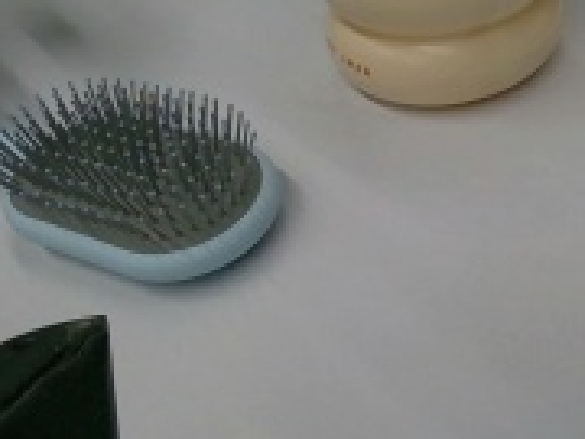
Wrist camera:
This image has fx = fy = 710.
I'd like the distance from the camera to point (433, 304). 8.9 inches or so.
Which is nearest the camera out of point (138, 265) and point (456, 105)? Going with point (138, 265).
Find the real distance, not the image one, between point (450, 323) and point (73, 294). 5.4 inches
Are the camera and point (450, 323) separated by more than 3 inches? yes
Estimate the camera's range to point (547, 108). 11.0 inches or so.
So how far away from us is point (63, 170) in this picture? It's roughly 11.0 inches from the lens.
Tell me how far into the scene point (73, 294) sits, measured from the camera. The camera is 10.5 inches from point (73, 294).
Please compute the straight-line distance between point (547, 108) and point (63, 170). Approximately 7.4 inches.
